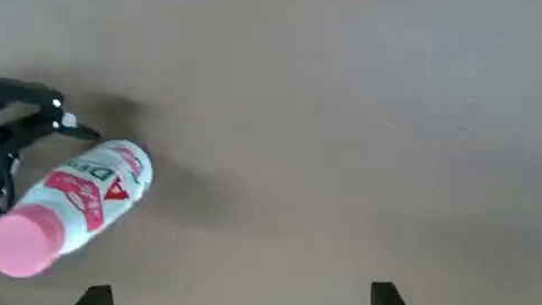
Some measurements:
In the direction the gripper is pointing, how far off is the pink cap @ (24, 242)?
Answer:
Still 103 millimetres.
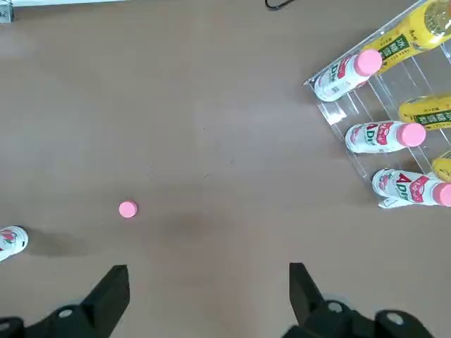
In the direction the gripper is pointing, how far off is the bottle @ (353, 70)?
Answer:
Still 318 millimetres.
